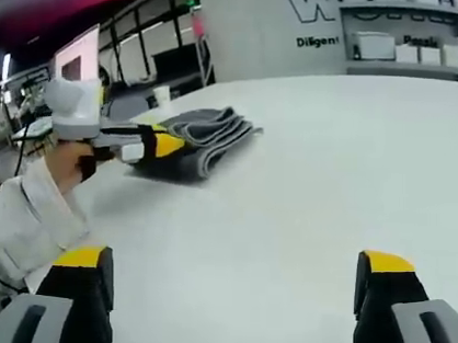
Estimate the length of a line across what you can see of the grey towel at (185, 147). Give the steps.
Real span ≈ 18.2 cm
Opposite edges: (156, 175), (230, 107)
Span in pixels = √((230 - 156)² + (175 - 107)²) = 100 px
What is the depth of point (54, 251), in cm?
21.5
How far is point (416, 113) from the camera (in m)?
0.411
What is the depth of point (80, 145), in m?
0.241
